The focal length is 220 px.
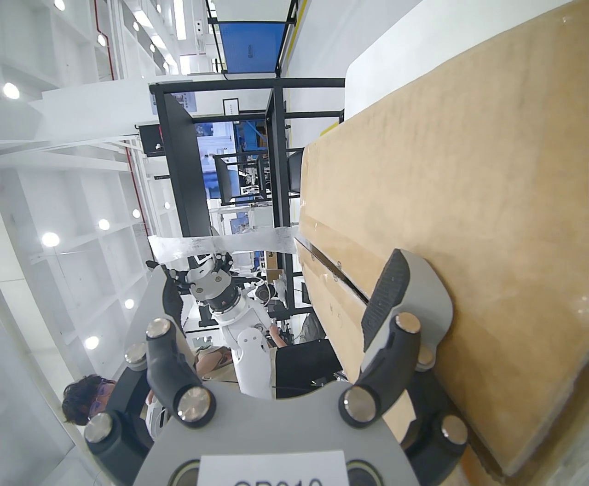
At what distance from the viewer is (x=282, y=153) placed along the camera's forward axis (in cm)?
68.0

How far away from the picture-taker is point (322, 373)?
87.4 centimetres

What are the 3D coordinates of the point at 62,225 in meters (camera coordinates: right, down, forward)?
(-3.090, -0.211, 2.857)

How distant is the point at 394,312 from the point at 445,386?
0.037 metres

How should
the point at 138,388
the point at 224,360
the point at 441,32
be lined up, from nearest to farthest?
1. the point at 138,388
2. the point at 441,32
3. the point at 224,360

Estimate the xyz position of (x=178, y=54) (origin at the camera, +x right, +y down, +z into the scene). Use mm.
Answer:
(-2202, -3640, 4105)

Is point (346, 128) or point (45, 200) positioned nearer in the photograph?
point (346, 128)

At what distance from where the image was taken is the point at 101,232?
346.7 centimetres

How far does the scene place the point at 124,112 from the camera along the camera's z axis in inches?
96.43

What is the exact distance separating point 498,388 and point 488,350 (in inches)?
0.44

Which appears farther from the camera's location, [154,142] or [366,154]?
[154,142]

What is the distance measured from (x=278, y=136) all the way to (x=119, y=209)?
439.8 centimetres

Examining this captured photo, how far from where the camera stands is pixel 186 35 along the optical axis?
12.877ft

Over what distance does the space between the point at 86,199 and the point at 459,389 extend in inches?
177.84

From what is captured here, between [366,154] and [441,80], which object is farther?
[366,154]

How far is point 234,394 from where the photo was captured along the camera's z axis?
61 millimetres

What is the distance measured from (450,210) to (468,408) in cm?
6.9

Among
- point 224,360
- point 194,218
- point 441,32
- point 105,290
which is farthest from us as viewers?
point 105,290

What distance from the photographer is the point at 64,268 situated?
283.3 centimetres

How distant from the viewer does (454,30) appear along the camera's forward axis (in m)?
0.219

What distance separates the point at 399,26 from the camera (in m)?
0.305

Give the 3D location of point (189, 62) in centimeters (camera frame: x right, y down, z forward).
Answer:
(-196.9, -345.4, 410.5)

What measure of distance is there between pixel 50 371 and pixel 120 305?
58.67 inches
